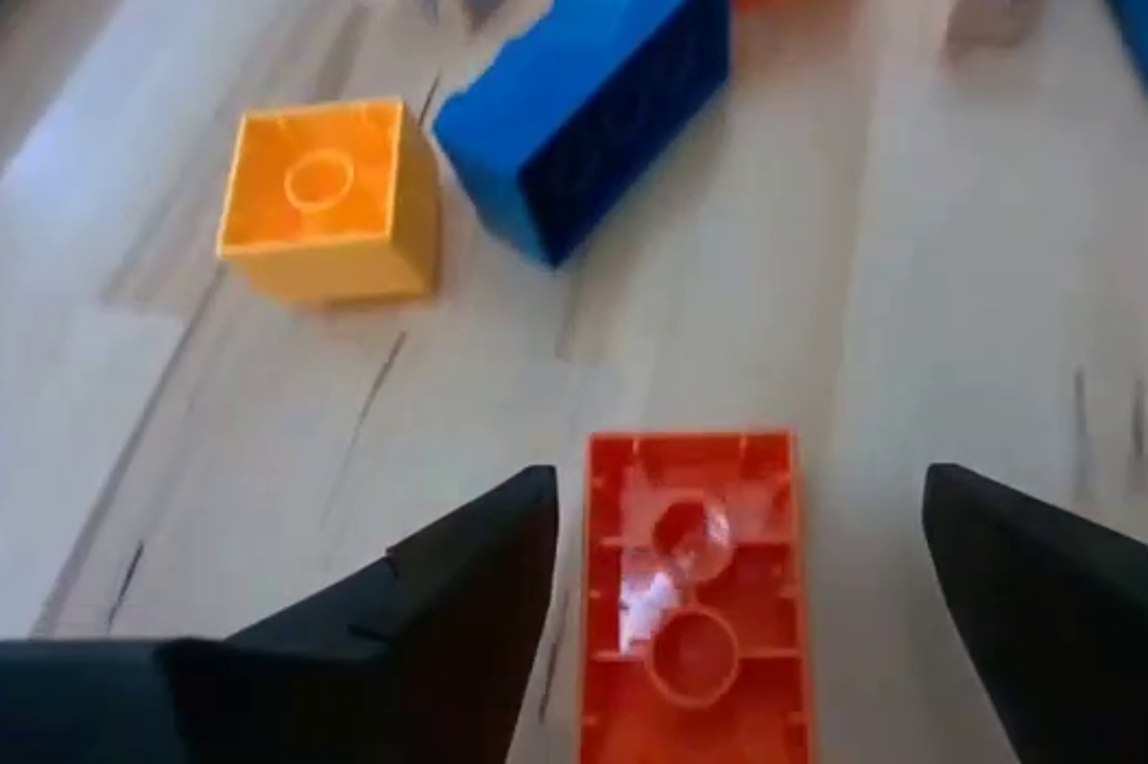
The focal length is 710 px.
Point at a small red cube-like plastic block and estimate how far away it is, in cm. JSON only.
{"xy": [695, 647], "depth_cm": 9.3}
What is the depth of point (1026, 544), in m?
0.080
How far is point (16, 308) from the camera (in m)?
0.149
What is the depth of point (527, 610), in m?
0.090
